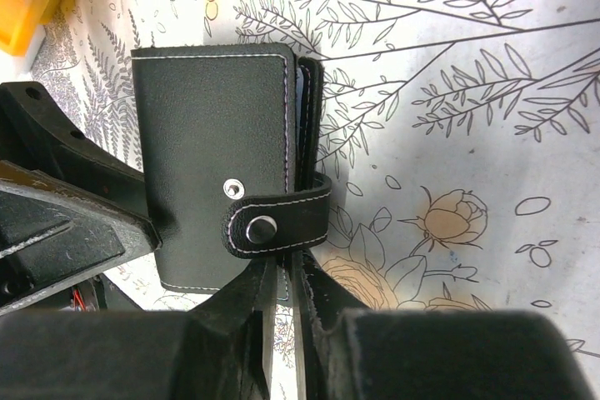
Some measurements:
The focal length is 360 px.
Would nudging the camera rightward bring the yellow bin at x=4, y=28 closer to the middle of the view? no
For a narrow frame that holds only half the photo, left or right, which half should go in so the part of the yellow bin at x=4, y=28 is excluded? right
